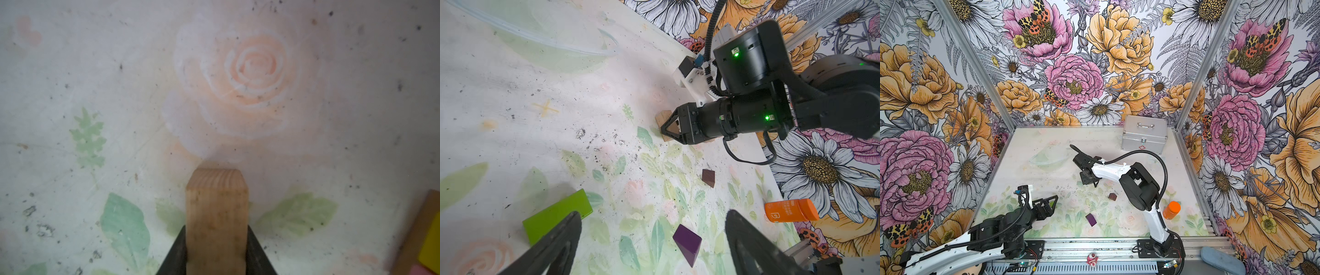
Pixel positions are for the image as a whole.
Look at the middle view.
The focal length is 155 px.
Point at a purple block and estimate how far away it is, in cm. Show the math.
Position in the image: (686, 243)
Edge pixels: (680, 249), (699, 237)
Span in pixels = √((699 - 680)² + (249 - 237)²) = 22 px
True span ≈ 3.8 cm
Depth = focal length × true span / span in pixels = 155 × 3.8 / 22 = 26.8 cm
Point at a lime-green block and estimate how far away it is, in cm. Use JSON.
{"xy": [556, 214], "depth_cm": 16.7}
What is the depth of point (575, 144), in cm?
23.5
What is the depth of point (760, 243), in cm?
6.9
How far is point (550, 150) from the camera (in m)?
0.214
